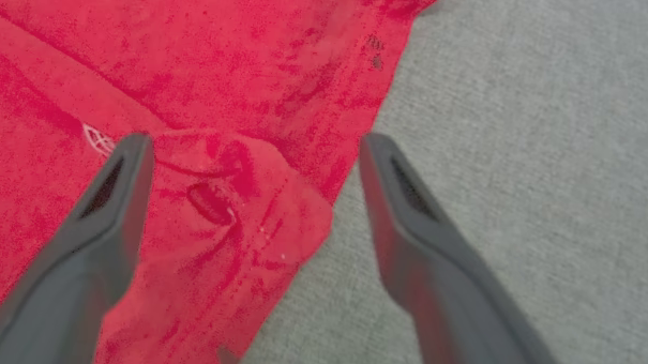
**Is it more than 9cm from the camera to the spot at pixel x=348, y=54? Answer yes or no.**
yes

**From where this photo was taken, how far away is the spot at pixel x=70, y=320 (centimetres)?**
6.9cm

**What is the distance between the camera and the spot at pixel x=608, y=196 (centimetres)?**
21.4cm

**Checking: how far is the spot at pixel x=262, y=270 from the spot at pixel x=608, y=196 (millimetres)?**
136mm

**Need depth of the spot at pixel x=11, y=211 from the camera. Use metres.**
0.153m

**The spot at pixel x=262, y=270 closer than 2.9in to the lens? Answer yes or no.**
no

